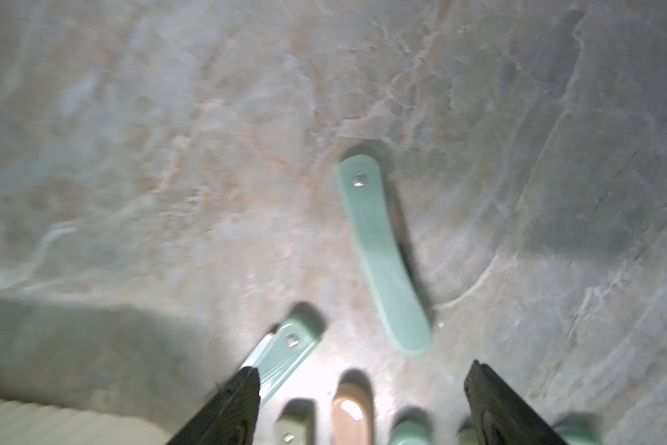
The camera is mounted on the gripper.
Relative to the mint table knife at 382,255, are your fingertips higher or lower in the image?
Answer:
lower
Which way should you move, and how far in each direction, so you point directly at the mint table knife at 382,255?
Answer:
right 1.3 cm, up 1.3 cm
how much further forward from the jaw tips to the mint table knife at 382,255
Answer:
5.6 cm
